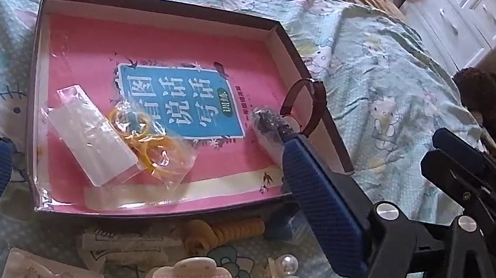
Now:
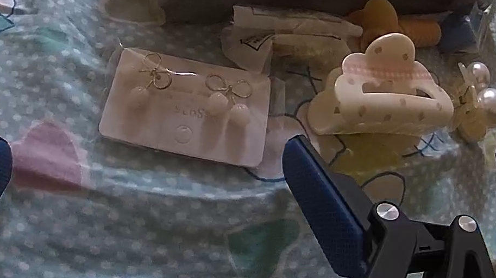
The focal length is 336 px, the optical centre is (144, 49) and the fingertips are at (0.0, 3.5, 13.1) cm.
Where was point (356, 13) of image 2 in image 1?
[184, 224]
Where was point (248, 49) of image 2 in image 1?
[91, 257]
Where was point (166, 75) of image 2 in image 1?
[36, 273]
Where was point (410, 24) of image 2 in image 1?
[232, 227]
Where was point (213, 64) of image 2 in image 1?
[67, 264]
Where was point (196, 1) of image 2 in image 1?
[59, 223]
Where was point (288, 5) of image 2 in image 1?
[124, 229]
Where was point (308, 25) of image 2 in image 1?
[135, 244]
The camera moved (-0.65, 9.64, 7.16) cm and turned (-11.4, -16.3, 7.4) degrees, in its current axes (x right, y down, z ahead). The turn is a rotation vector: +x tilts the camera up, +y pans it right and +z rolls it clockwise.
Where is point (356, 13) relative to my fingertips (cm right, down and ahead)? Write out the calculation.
Match in image 1: (184, 224)
Lens distortion: too large to triangulate
Estimated depth ≈ 15.2 cm
Right of the camera ≈ 11.3 cm
Down from the camera ≈ -2.0 cm
Offset = (right, down, depth) - fingertips = (11.3, -2.0, 15.2) - (0.0, 3.5, 13.1) = (11.3, -5.5, 2.1) cm
Would closing now pinch that exact spot? no
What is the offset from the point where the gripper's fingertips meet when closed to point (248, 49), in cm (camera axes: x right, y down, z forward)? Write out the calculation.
Match in image 1: (91, 257)
Lens distortion: too large to triangulate
Estimated depth ≈ 13.7 cm
Right of the camera ≈ 4.4 cm
Down from the camera ≈ 0.0 cm
Offset = (right, down, depth) - fingertips = (4.4, 0.0, 13.7) - (0.0, 3.5, 13.1) = (4.4, -3.5, 0.6) cm
Would closing now pinch that exact spot? no
